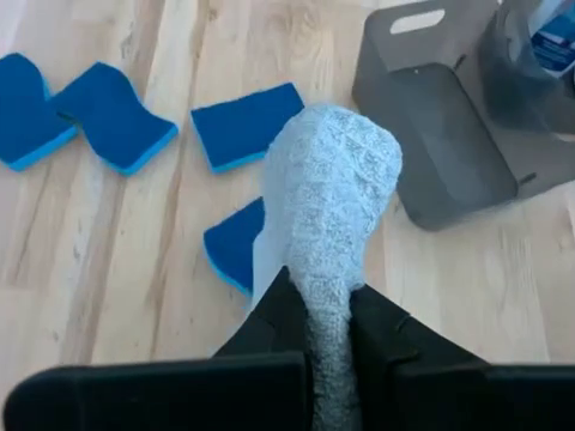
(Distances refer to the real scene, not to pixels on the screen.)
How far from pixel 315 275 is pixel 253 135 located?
0.284 metres

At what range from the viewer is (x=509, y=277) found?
0.346 metres

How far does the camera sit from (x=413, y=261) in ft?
1.124

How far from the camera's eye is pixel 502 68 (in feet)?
1.218

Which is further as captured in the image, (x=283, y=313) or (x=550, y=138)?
(x=550, y=138)

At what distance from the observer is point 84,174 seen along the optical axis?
34.3cm

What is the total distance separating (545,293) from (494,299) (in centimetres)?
5.0

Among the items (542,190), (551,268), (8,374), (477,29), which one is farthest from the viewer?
(477,29)

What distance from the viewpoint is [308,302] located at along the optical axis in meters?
0.082

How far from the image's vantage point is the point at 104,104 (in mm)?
351

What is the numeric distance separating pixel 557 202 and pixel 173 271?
1.209ft

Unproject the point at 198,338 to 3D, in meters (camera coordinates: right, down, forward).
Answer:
(-0.070, 0.097, 0.304)

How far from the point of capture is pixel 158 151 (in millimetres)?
353

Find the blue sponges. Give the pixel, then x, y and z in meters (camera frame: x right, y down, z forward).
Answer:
(249, 123), at (-0.035, -0.085, 0.359)

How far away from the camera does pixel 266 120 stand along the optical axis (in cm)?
36.2

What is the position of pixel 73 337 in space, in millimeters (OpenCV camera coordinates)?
(-165, 94, 297)

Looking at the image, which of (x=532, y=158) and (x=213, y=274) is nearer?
(x=213, y=274)

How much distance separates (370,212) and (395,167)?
0.060 feet
